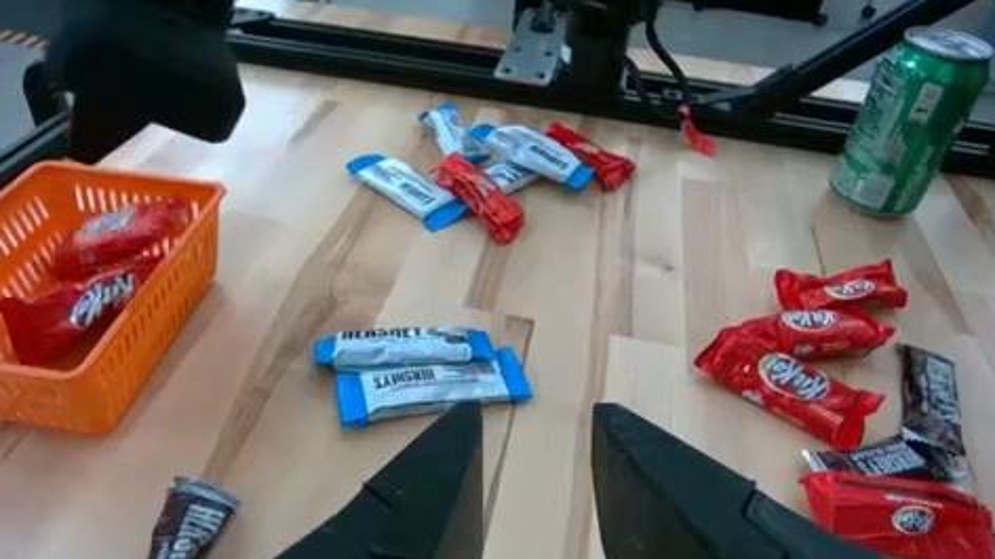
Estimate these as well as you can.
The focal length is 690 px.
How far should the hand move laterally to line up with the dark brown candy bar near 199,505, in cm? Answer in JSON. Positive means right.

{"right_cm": -13}

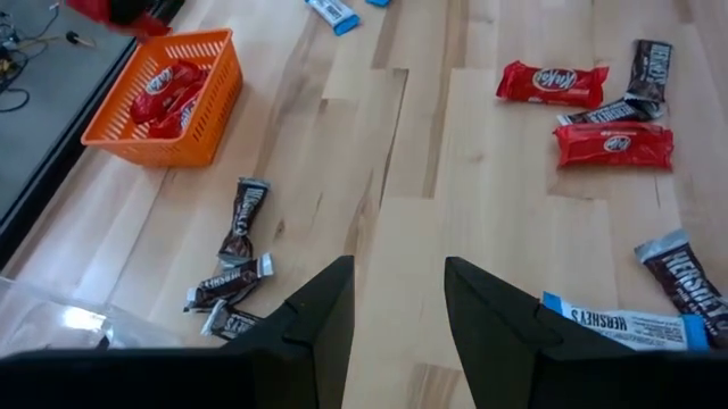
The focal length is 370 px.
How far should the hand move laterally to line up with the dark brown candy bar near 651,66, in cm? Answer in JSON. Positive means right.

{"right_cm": 24}

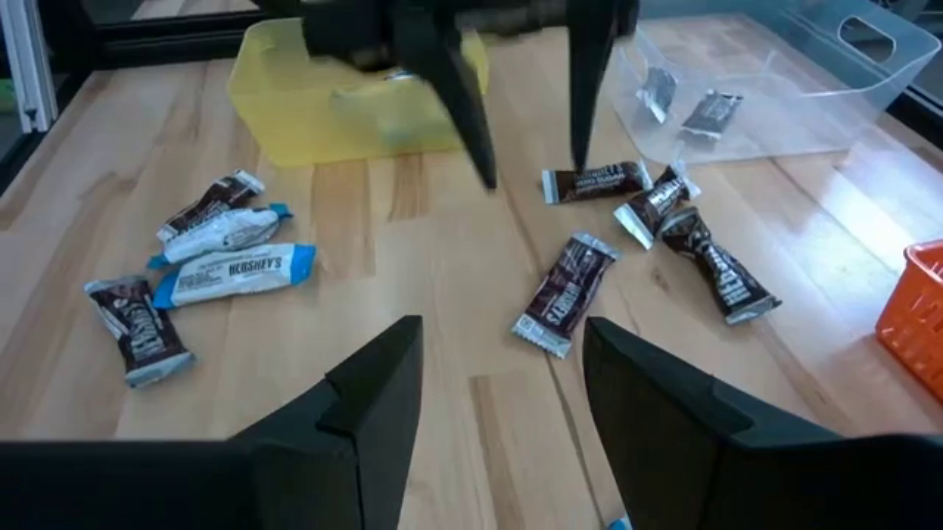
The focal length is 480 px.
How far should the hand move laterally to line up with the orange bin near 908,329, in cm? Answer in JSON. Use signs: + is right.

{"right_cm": 21}

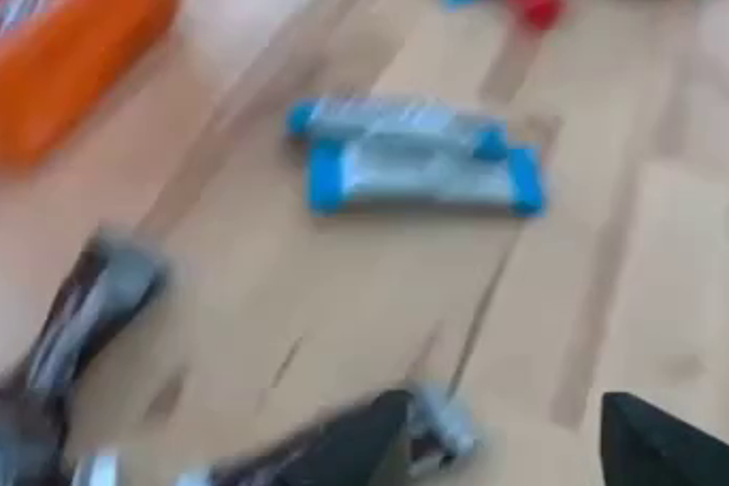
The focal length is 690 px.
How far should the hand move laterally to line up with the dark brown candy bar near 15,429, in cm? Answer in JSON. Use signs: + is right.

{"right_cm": -13}

